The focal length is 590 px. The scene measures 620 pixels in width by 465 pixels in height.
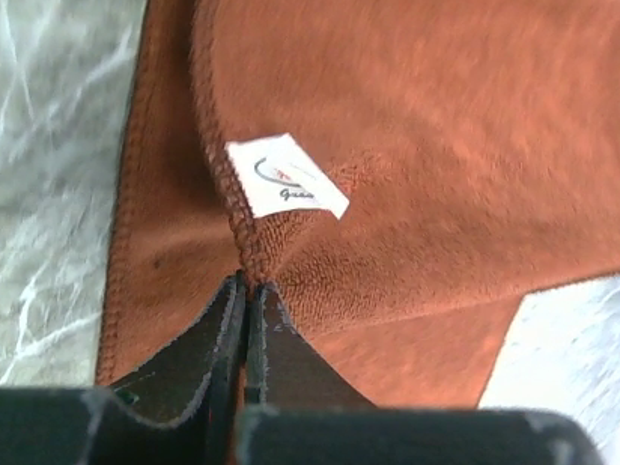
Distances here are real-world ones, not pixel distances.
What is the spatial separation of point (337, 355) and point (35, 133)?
17.9 cm

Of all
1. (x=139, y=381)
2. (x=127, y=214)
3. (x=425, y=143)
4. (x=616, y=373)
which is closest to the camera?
(x=139, y=381)

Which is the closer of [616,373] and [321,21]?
[321,21]

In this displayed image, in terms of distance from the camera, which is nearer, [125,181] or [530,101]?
[125,181]

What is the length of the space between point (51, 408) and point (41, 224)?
0.159m

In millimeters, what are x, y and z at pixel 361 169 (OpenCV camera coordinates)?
(17, -20, 191)

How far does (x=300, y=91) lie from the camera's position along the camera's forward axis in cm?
18.1

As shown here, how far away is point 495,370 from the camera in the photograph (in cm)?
43.5

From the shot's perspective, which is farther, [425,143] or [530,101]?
[530,101]

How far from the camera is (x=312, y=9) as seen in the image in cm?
18.0

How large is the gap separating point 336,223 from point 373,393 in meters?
0.175

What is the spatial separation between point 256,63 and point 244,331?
90mm

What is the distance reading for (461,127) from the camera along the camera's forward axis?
0.770 ft

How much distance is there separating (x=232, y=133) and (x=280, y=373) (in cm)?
9.1

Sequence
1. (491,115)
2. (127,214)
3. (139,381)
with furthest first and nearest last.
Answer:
(491,115) → (127,214) → (139,381)

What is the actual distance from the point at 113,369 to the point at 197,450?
17.6 cm

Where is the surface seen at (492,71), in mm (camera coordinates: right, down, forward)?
(76, -68, 249)

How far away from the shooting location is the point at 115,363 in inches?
8.37

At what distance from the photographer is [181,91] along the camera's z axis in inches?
6.44

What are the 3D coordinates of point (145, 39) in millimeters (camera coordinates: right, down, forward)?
(-49, -57, 171)

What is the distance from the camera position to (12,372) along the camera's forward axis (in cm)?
19.1

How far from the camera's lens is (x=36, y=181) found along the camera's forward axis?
0.169 m

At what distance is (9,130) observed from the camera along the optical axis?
158 millimetres
